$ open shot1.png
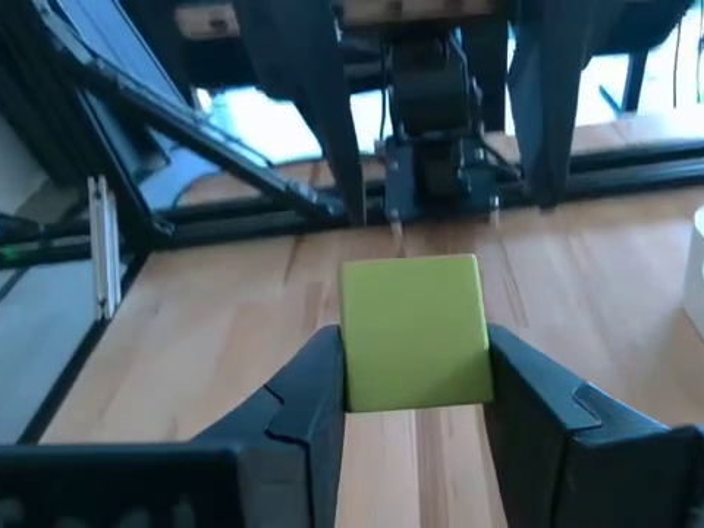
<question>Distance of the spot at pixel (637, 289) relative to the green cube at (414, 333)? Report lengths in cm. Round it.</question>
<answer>about 39 centimetres</answer>
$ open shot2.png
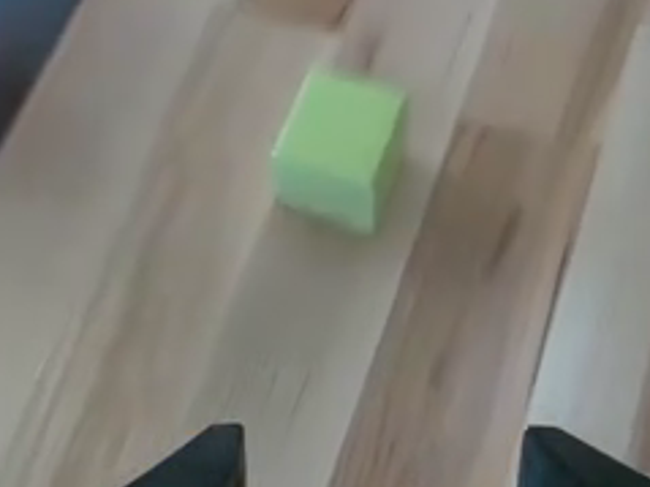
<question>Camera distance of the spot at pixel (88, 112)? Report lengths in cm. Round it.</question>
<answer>about 28 centimetres</answer>
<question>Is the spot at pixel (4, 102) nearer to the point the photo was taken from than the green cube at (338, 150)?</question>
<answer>no</answer>
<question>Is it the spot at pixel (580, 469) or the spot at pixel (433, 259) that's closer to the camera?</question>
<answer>the spot at pixel (580, 469)</answer>
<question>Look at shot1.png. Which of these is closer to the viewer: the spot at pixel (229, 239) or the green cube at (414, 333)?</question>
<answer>the green cube at (414, 333)</answer>
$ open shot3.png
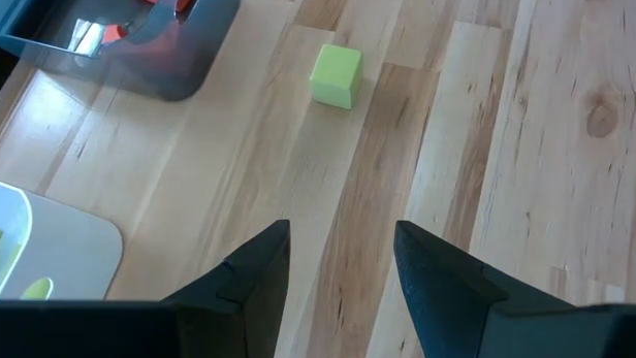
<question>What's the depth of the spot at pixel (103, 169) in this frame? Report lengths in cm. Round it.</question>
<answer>about 26 centimetres</answer>
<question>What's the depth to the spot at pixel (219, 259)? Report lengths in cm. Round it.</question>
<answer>about 22 centimetres</answer>
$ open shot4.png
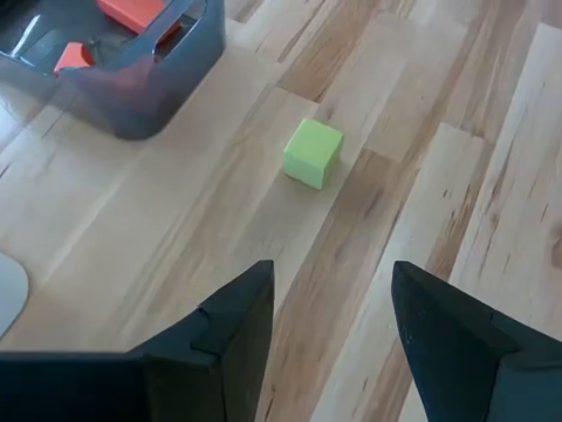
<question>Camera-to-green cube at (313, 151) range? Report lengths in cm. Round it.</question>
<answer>about 24 centimetres</answer>
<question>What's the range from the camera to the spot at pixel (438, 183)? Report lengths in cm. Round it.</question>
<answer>about 26 centimetres</answer>
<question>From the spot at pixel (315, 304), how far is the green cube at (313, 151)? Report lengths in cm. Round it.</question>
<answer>about 9 centimetres</answer>
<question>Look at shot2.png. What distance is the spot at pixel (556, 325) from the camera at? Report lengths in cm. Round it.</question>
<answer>about 24 centimetres</answer>
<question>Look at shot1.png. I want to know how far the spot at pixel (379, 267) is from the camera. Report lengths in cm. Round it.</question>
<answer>about 10 centimetres</answer>
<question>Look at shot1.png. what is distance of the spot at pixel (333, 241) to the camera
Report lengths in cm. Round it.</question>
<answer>about 54 centimetres</answer>
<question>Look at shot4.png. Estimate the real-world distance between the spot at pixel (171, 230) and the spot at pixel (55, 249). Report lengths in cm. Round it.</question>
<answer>about 7 centimetres</answer>
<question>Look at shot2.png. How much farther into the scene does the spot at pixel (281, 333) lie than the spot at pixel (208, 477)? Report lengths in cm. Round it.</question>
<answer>about 16 centimetres</answer>
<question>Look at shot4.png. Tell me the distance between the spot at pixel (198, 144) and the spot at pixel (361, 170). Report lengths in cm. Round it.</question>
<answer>about 12 centimetres</answer>
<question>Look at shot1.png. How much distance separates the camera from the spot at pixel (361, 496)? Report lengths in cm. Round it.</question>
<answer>about 32 centimetres</answer>
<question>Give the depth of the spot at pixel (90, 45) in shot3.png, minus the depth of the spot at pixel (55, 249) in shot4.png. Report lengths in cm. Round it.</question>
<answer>5 centimetres</answer>
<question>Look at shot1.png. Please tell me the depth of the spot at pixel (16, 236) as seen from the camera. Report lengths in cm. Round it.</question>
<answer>about 64 centimetres</answer>
